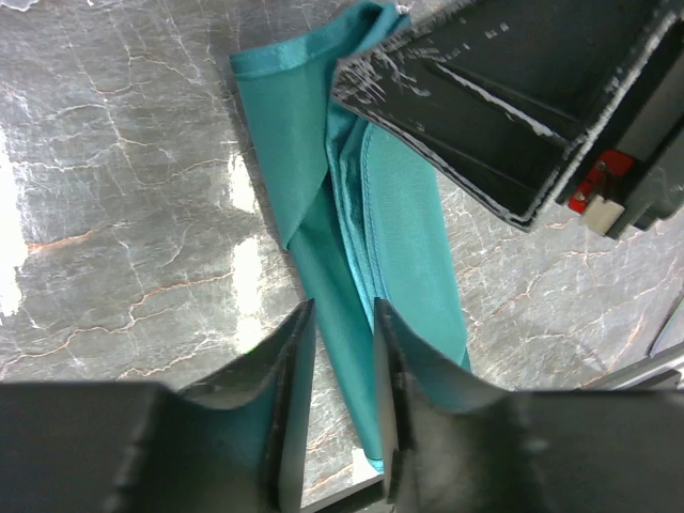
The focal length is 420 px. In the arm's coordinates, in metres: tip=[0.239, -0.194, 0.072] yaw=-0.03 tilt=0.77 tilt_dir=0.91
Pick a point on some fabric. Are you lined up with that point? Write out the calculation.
Fabric: at (355, 197)
Going straight down, the gripper lands at: (278, 264)
Offset right in the picture ≈ 0.032 m
Offset up in the picture ≈ 0.033 m
Picture right, in the arm's axes = (cos(yaw), sin(yaw)) = (cos(-0.03), sin(-0.03)) = (1.000, -0.030)
Picture up, in the arm's axes = (-sin(yaw), cos(yaw)) = (0.030, 1.000)
Move = offset right * picture right + offset up * picture up = 0.032 * (1.000, -0.030) + 0.033 * (0.030, 1.000) = (0.033, 0.032) m
New position = tip + move = (0.239, -0.194) + (0.033, 0.032) = (0.272, -0.162) m
Distance to move = sqrt(0.033^2 + 0.032^2) = 0.046 m
Lined up (within 0.02 m)? 0.046 >= 0.02, so no
